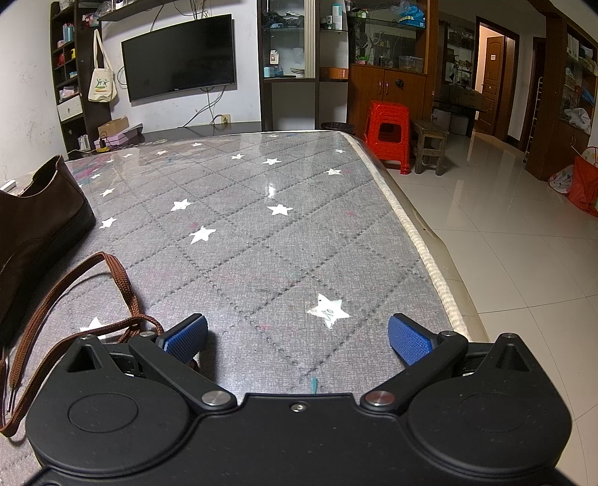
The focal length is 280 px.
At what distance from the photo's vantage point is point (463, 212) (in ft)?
5.05

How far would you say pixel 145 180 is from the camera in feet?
1.07

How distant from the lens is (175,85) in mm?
1861

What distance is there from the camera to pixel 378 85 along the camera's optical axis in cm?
180.6

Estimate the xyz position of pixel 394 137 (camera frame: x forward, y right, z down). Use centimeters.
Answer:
(183.7, 69.7, -80.7)

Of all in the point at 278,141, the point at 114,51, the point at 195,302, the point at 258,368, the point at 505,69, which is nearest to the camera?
the point at 258,368

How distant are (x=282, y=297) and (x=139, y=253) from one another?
129mm

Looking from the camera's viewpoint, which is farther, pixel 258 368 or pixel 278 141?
pixel 278 141

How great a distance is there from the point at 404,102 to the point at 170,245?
2.21 metres

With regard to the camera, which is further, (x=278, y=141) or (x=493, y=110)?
(x=493, y=110)

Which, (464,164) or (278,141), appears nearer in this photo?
(278,141)

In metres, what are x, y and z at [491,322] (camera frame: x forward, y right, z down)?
(0.888, 0.768, 0.294)

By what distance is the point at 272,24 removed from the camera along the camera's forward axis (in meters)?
1.42

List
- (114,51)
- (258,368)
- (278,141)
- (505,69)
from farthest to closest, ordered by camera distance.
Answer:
(505,69) → (114,51) → (278,141) → (258,368)

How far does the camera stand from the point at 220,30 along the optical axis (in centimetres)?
158.5

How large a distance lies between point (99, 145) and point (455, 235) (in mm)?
2703

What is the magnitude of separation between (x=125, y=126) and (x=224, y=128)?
1023mm

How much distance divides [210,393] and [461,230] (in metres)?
1.63

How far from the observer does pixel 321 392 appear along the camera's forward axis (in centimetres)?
11.9

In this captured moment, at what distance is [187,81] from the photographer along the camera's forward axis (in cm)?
184.7

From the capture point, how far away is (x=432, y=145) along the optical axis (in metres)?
1.86

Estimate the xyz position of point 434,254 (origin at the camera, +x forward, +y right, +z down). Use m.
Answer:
(0.193, 0.102, 0.005)

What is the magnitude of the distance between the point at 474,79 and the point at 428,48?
2360 millimetres
